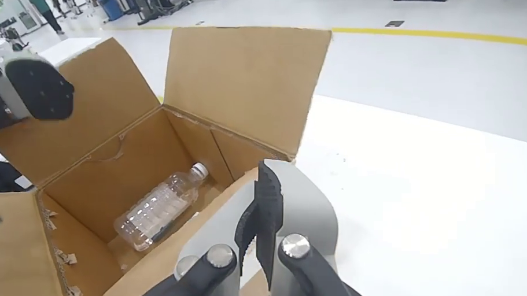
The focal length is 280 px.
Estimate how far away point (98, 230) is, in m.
0.48
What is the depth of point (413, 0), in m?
2.38
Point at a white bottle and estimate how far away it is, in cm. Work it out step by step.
Location: (147, 221)
Edges: (125, 239), (207, 172)
Apparent size = √((207 − 125)² + (239 − 172)²) = 106 px
Real size ≈ 17.4 cm
Depth = focal length × real size / apparent size = 280 × 17.4 / 106 = 46.0 cm
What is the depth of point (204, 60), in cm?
37.7
